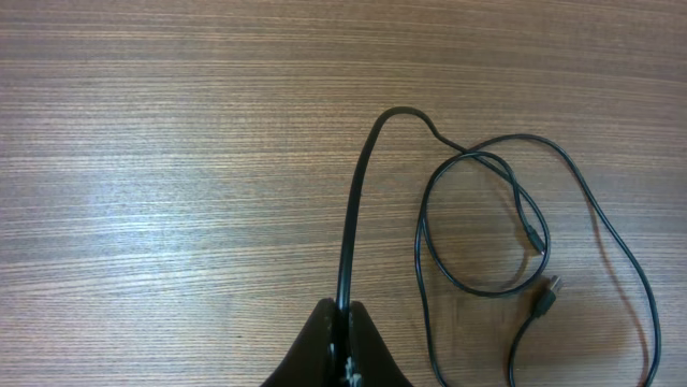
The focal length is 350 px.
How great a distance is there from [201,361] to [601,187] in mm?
334

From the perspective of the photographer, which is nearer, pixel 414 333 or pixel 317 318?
pixel 317 318

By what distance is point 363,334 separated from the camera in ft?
0.236

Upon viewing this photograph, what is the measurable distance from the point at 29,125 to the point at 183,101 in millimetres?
104

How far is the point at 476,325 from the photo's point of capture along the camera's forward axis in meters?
0.257

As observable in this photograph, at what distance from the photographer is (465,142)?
0.275 m

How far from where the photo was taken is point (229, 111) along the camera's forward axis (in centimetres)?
25.7

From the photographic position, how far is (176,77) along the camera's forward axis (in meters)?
0.256

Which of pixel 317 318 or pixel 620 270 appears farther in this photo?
pixel 620 270

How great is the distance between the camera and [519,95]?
28.5 cm

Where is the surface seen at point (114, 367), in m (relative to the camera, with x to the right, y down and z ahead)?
(-0.151, 0.114, 0.227)

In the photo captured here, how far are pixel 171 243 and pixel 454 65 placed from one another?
25.5 cm

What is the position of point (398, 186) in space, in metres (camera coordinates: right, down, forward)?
(0.042, -0.006, 0.264)

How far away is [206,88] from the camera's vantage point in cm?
25.7

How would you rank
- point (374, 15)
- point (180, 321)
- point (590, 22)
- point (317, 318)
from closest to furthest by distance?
point (317, 318) < point (180, 321) < point (374, 15) < point (590, 22)

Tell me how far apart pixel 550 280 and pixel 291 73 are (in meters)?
0.256

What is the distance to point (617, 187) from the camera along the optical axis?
285 mm
